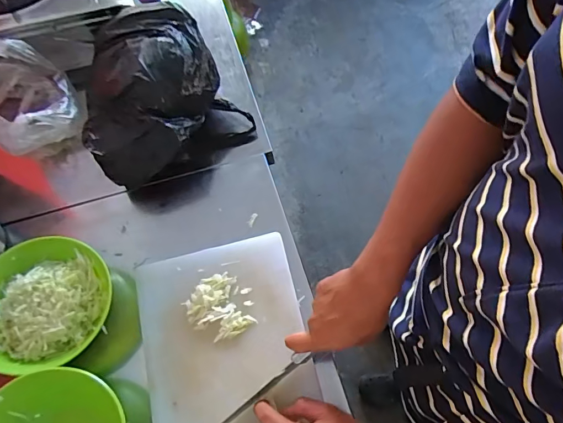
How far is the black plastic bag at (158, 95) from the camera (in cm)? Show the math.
Edges: (105, 23), (181, 153)
Physical size ≈ 22.6 cm
Apparent size = √((181 - 105)² + (153 - 23)²) = 151 px
Focal length ≈ 410 px
Distance = focal length × physical size / apparent size = 410 × 22.6 / 151 = 61.4 cm
